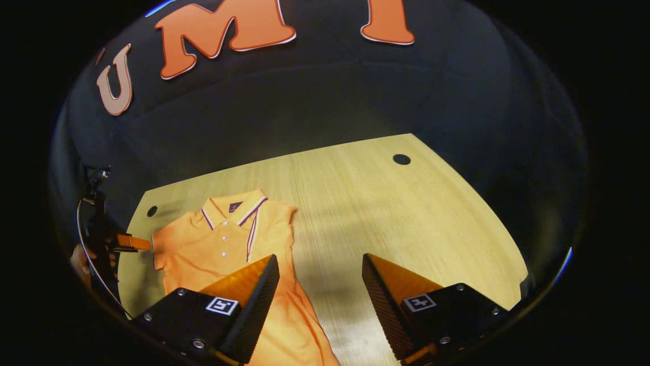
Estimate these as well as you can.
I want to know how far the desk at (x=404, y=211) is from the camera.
The depth is 337 millimetres.
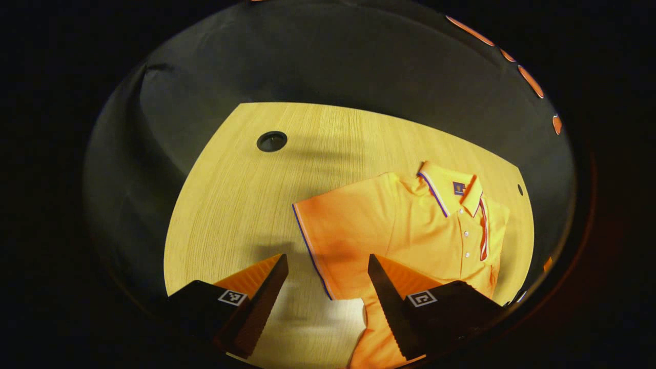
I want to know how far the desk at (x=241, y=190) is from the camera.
The depth is 227 millimetres.
